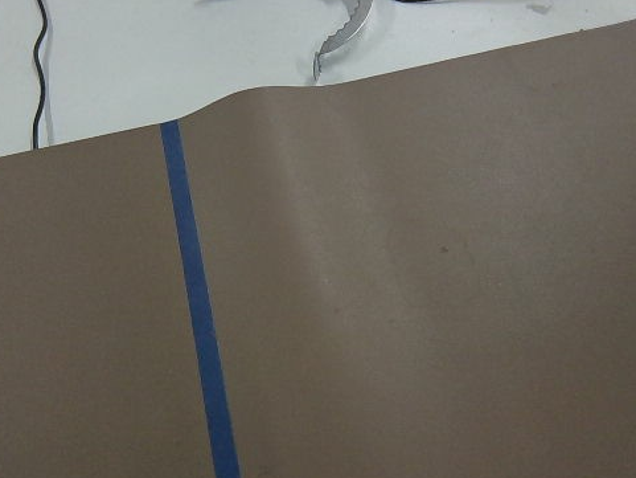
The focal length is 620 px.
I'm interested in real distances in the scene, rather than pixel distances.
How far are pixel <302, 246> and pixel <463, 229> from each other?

3.2 inches

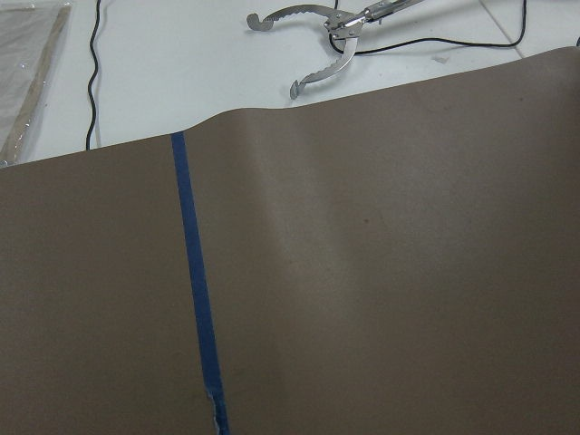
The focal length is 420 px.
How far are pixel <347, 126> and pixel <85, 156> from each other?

8.2 inches

